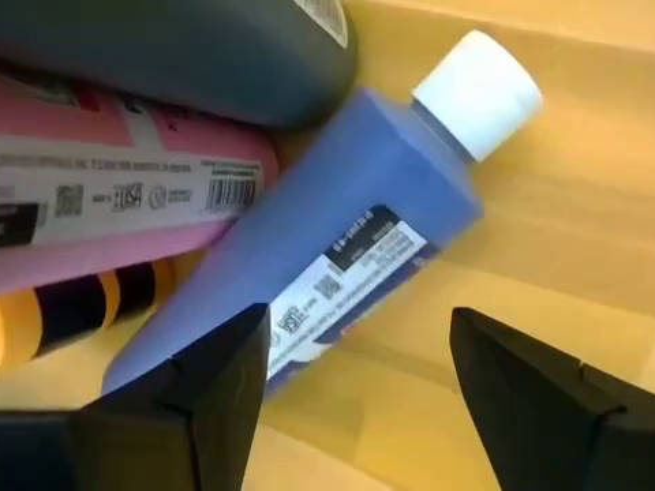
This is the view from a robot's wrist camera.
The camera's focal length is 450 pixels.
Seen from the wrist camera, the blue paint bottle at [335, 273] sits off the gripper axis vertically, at 0.4 in up.
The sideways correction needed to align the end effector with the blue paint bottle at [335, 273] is 0.3 in to the left.
